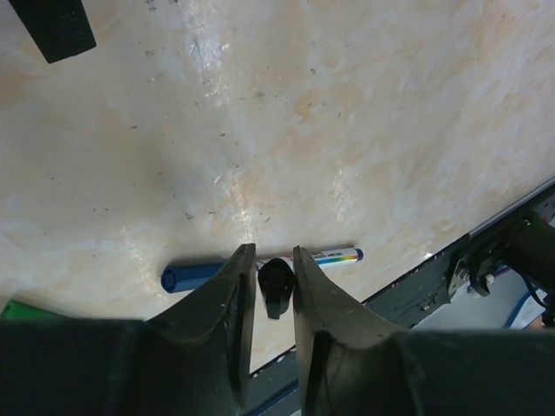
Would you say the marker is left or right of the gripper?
left
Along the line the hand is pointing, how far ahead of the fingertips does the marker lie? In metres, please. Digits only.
0.008
